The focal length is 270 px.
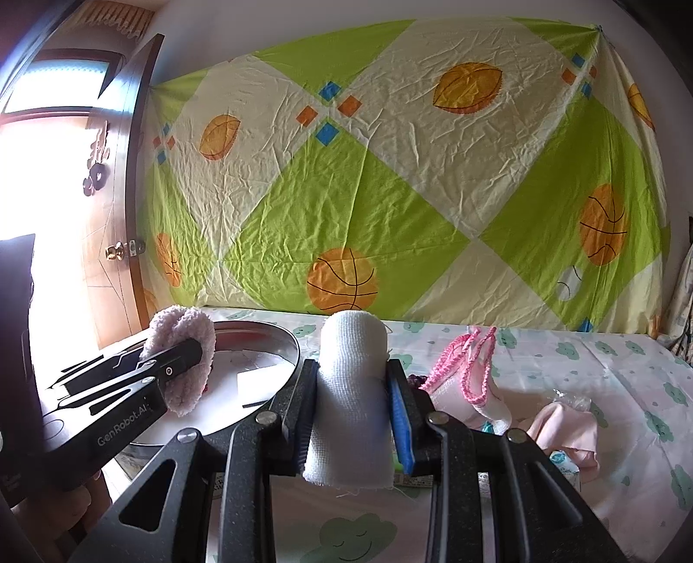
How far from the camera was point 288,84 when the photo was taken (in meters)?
0.424

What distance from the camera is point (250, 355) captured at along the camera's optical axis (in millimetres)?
369

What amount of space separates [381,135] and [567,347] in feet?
1.631

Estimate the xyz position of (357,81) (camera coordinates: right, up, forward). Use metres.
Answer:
(0.016, 0.417, 0.386)

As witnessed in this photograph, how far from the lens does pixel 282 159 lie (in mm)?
476

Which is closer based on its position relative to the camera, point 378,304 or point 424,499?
point 424,499

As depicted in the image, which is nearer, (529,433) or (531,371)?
(529,433)

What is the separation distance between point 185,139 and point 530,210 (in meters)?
0.848

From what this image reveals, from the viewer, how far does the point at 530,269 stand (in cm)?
41.3

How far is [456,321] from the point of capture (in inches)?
19.34

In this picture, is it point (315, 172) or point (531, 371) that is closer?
point (531, 371)

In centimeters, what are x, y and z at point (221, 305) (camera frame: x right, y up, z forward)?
(-34.9, -2.1, 66.4)

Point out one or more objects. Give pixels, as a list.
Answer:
- desk (628,390)

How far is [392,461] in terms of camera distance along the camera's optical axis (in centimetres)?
9.0

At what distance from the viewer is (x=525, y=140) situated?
0.331 metres

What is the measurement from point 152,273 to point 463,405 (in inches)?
38.89

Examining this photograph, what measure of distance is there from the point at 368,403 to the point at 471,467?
0.049 metres

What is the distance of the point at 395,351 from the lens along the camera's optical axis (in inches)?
16.08
